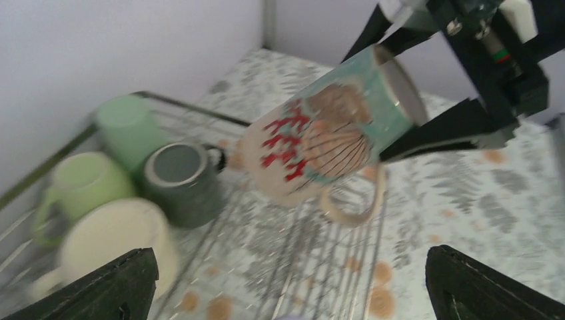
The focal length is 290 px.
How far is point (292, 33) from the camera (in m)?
0.767
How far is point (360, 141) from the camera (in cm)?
20.1
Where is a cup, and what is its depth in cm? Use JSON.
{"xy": [322, 137], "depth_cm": 20.9}
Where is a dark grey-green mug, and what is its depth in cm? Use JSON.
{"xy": [181, 183], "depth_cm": 33.4}
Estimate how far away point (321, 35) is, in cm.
73.8
